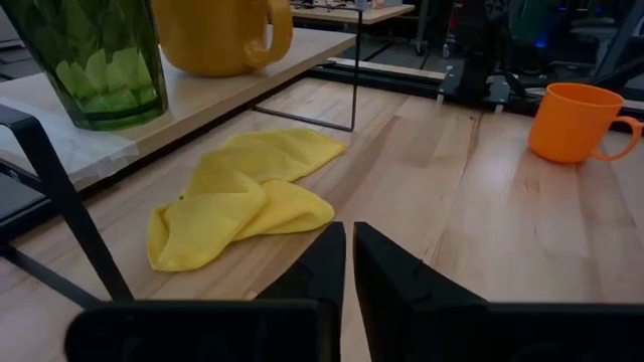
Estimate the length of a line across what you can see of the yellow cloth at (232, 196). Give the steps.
Actual size ≈ 21.2 cm
Edge pixels: (149, 224), (317, 168)
Size in the image = sqrt((317 - 149)^2 + (224 - 168)^2) = 177 px
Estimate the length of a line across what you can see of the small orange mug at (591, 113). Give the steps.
Actual size ≈ 10.6 cm
Edge pixels: (577, 162), (599, 87)
Size in the image = sqrt((599 - 577)^2 + (162 - 87)^2) = 78 px
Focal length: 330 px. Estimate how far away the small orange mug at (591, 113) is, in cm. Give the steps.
Distance = focal length * actual size / size in the image = 330 * 10.6 / 78 = 44.8 cm
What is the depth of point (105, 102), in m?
0.203
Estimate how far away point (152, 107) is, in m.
0.225
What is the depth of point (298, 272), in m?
0.070
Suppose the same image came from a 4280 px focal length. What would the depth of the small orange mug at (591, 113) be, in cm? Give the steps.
Distance = focal length * actual size / size in the image = 4280 * 10.6 / 78 = 581.6 cm
